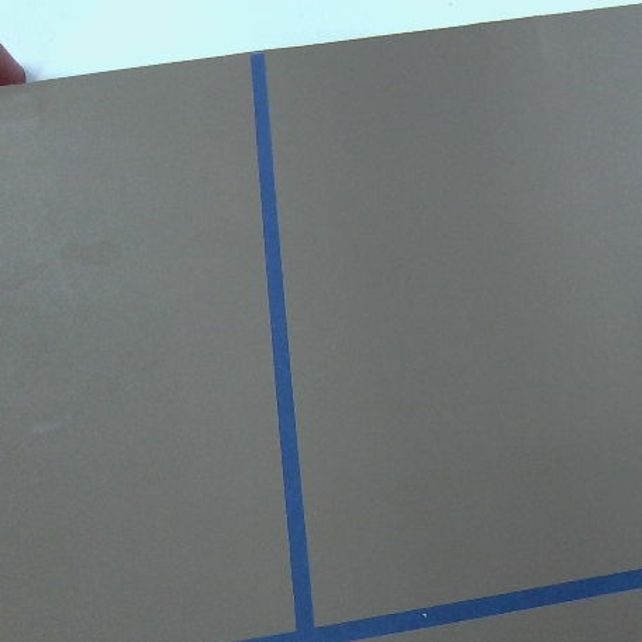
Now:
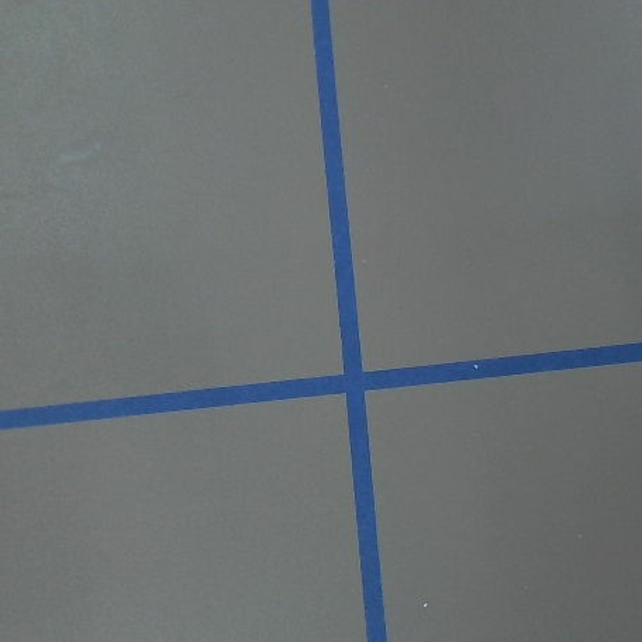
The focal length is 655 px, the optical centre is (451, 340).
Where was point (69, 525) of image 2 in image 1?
out of view
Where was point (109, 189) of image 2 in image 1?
[76, 457]
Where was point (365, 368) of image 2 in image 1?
[317, 623]
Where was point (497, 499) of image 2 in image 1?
out of view
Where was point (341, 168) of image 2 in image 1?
[294, 426]
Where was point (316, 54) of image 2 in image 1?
[271, 324]
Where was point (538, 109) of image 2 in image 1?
[471, 363]
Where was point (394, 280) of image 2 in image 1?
[344, 532]
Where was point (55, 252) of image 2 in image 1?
[21, 521]
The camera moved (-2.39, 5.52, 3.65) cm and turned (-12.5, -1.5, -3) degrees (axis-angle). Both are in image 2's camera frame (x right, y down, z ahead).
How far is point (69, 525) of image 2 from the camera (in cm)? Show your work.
Same point in image 1: out of view, so can't triangulate
Depth ≈ 34.5 cm
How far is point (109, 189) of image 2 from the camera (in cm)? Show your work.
Same point in image 1: (76, 457)
Lens distortion: small
Corrected for the turn = (76, 457) rotated by (12.5, 1.5, 3) degrees = (101, 294)
Shift in y = 294 - 189 = 105 px
Pixels from centre = 294 - 340 = -46 px
Depth = (focal length · move down - pixels from centre · move ahead) / shift = (655 · 5.52 - (-46) · 3.65) / 105 = (3615.6 - (-167.9)) / 105 = 3783.5 / 105 = 36.0 cm
